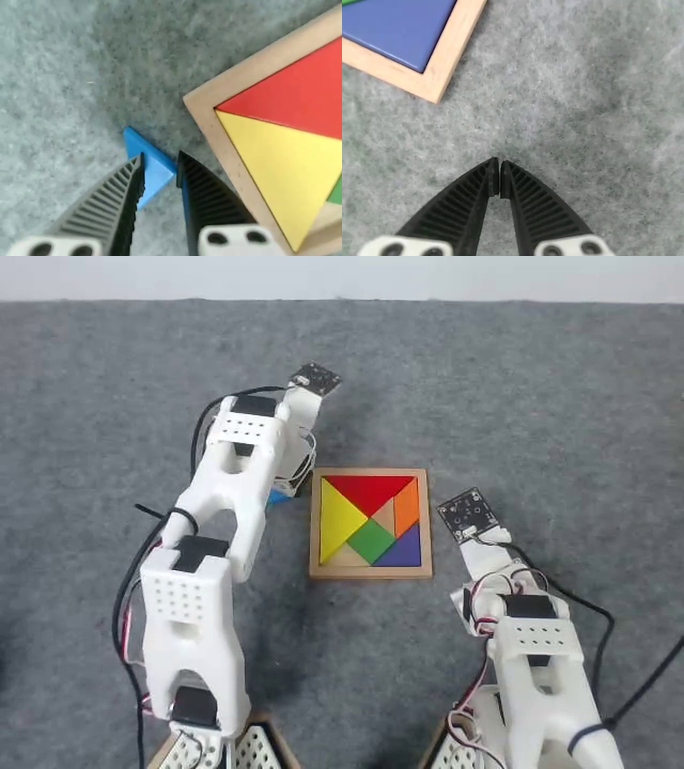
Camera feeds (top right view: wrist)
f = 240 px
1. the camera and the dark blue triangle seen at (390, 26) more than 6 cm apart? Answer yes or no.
Yes
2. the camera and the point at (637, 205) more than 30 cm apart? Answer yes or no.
No
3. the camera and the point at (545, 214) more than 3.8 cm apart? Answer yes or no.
Yes
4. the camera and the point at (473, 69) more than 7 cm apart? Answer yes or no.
Yes
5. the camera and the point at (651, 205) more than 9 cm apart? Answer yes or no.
Yes
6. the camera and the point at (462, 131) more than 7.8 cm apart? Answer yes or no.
Yes
